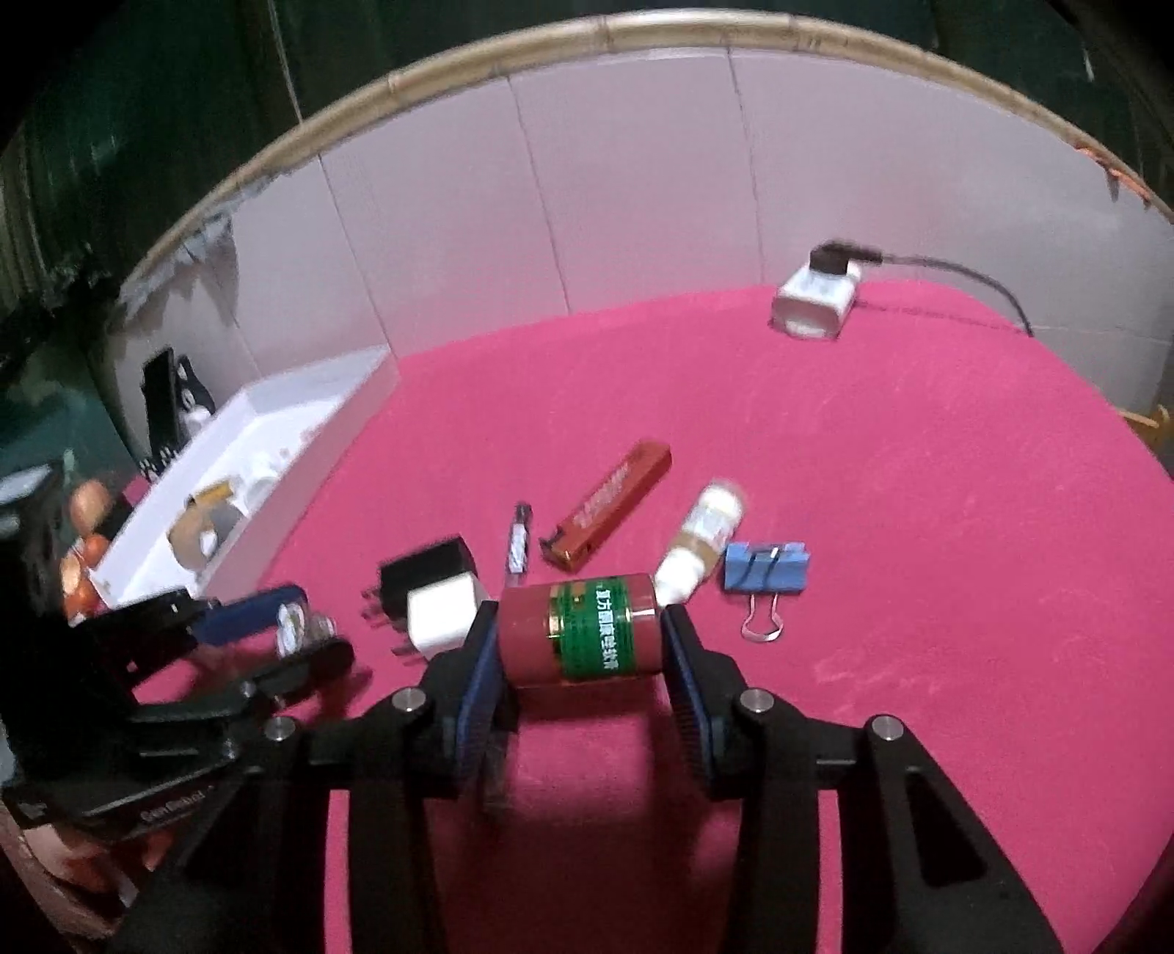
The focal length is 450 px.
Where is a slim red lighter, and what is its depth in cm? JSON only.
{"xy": [610, 507], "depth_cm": 19.8}
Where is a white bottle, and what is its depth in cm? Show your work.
Location: (701, 547)
Opposite edges: (676, 534), (719, 558)
Size in the image = √((719 − 676)² + (558 − 534)²) = 49 px
Actual size ≈ 1.9 cm
Distance = focal length × actual size / size in the image = 450 × 1.9 / 49 = 17.4 cm
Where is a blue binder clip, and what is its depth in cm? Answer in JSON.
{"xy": [767, 569], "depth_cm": 15.5}
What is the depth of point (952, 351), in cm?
24.4
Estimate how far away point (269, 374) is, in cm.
44.7
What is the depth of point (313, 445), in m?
0.272
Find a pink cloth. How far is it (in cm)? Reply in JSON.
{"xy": [918, 514], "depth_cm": 16.4}
